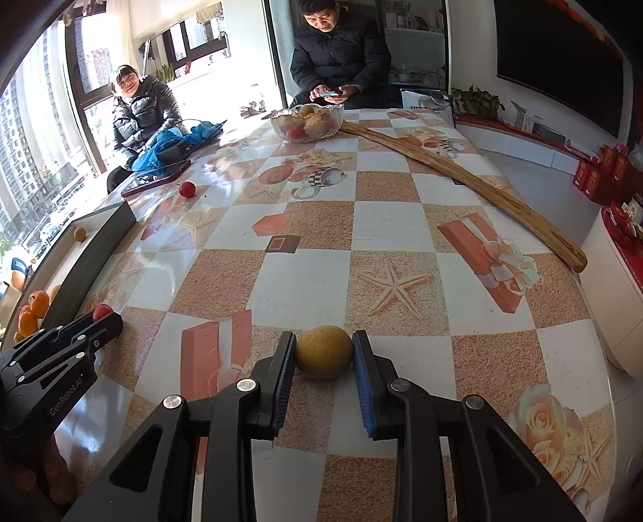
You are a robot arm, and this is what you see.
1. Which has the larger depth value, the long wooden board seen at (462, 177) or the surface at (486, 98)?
the surface at (486, 98)
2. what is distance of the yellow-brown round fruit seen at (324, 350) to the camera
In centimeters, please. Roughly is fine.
10 cm
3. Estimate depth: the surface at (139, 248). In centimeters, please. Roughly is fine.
22 cm
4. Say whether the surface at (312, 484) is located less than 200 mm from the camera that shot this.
yep
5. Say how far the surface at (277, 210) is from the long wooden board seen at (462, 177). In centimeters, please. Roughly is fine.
20 cm
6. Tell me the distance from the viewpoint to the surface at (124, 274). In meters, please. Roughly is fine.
0.19 m
